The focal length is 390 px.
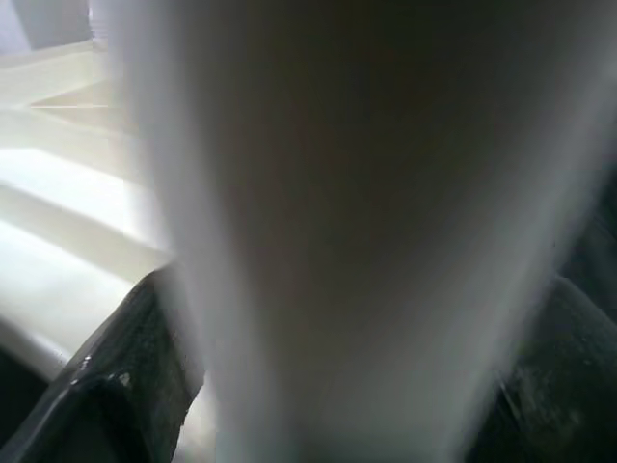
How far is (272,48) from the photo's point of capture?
0.082 m

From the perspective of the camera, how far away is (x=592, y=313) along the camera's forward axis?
0.059m

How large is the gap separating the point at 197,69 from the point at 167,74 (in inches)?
0.72

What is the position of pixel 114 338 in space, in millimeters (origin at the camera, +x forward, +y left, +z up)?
(63, 31, -18)

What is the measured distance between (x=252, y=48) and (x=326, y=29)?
0.071ft

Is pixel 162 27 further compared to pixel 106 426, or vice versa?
pixel 162 27

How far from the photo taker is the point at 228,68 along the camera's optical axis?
0.071m

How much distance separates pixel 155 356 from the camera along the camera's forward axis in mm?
67

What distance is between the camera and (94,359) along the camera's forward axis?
0.197 ft

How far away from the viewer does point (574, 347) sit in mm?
63

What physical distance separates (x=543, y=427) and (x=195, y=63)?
0.297 ft

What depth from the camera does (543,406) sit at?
66 mm

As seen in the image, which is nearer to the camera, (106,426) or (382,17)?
(106,426)

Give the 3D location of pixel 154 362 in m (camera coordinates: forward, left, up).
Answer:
(0.067, 0.026, -0.024)

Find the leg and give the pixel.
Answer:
(366, 231)

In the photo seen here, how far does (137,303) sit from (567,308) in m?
0.074

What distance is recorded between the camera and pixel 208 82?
8.2 centimetres

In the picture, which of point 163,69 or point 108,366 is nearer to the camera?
point 108,366
